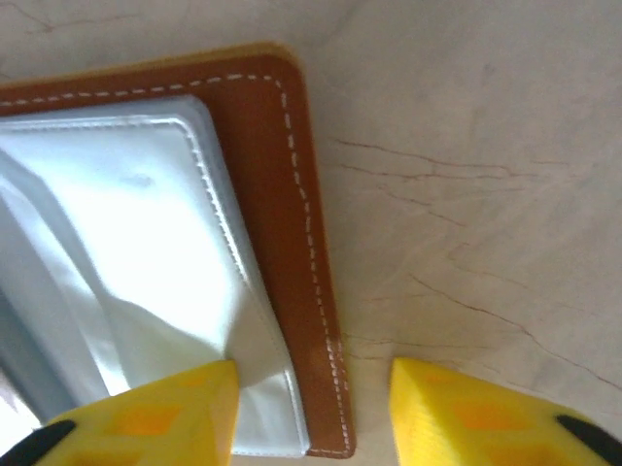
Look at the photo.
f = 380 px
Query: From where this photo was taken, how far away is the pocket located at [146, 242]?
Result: 8 centimeters
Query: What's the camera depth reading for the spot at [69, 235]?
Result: 8 centimeters
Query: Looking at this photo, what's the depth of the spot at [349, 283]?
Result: 8 centimeters
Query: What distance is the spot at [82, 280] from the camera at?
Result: 9 centimeters
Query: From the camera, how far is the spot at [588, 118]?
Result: 6 centimeters
